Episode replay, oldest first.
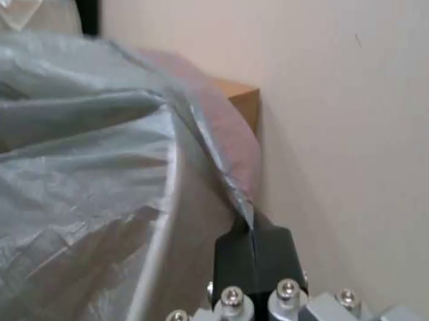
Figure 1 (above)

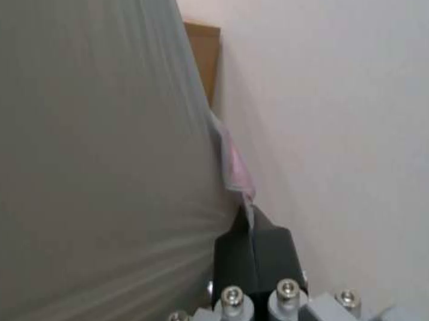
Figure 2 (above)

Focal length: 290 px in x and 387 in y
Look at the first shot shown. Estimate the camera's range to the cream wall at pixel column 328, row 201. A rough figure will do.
The scene depth at the cream wall at pixel column 328, row 201 is 61 cm.

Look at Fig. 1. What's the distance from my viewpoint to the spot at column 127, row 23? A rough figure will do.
The spot at column 127, row 23 is at a depth of 79 cm.

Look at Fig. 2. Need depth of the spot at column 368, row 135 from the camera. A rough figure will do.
The spot at column 368, row 135 is at a depth of 50 cm.

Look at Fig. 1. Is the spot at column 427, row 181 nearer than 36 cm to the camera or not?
nope

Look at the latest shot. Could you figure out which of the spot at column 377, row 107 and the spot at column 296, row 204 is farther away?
Given the spot at column 377, row 107 and the spot at column 296, row 204, the farther one from the lens is the spot at column 296, row 204.

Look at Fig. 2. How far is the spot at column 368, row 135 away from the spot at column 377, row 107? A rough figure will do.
The distance of the spot at column 368, row 135 from the spot at column 377, row 107 is about 4 cm.

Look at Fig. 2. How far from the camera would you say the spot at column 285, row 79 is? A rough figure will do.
The distance from the camera to the spot at column 285, row 79 is 55 cm.

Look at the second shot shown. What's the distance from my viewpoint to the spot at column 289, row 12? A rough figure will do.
The estimated depth of the spot at column 289, row 12 from the camera is 52 cm.

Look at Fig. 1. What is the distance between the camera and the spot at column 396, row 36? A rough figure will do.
The camera is separated from the spot at column 396, row 36 by 51 cm.

